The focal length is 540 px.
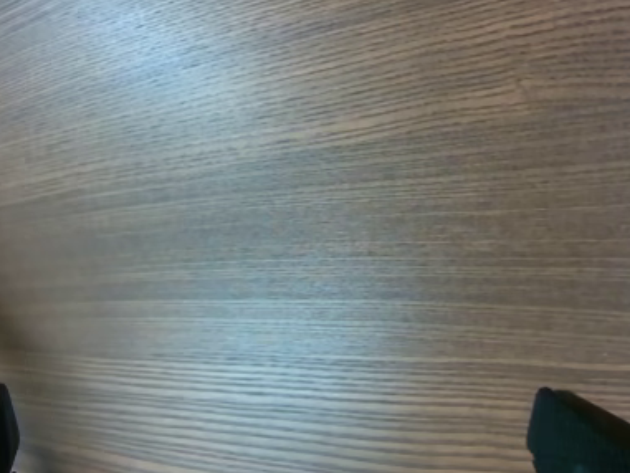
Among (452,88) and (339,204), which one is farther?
(339,204)

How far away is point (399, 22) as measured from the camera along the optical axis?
224mm

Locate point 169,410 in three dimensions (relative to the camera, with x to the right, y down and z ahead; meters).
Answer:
(-0.103, 0.123, 0.378)

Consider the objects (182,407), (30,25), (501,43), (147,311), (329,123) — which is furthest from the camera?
(182,407)

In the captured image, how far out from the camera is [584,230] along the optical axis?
232mm

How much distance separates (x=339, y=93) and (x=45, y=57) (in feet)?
0.584

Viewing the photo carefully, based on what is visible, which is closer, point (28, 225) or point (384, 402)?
point (384, 402)

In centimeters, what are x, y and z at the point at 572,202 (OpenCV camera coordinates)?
(10.8, -1.4, 22.9)

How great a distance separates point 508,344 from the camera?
266 mm

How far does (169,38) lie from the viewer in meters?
0.264

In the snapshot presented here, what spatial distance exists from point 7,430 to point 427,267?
0.205 meters

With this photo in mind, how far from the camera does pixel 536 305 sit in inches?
9.94

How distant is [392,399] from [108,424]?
0.778 ft

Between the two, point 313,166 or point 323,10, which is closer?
point 323,10

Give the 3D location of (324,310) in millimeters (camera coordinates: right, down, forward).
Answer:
(5, 40, 296)

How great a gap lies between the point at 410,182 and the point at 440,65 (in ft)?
0.177

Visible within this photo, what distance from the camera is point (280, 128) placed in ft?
0.861

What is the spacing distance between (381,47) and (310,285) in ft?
0.422

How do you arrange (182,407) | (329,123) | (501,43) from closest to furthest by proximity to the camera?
(501,43) < (329,123) < (182,407)

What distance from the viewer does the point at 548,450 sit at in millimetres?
94

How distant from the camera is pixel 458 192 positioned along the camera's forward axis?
0.245 meters

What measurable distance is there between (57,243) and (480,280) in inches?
10.61

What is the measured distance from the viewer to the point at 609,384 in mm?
256
